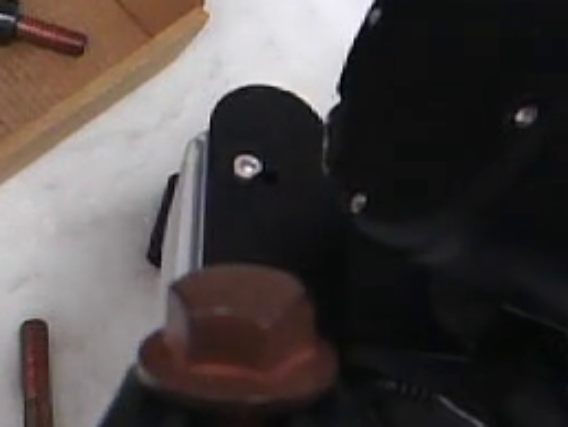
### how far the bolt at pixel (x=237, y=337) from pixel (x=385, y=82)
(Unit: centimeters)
8.0 cm

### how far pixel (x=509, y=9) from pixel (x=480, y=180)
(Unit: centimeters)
2.4 cm

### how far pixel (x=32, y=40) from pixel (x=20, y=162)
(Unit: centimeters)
5.6 cm

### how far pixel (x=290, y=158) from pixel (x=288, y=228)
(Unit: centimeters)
1.7 cm

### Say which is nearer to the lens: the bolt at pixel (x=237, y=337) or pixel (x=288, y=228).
the bolt at pixel (x=237, y=337)

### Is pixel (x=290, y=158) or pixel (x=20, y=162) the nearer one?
pixel (x=290, y=158)

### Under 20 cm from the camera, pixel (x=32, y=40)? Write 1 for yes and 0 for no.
0

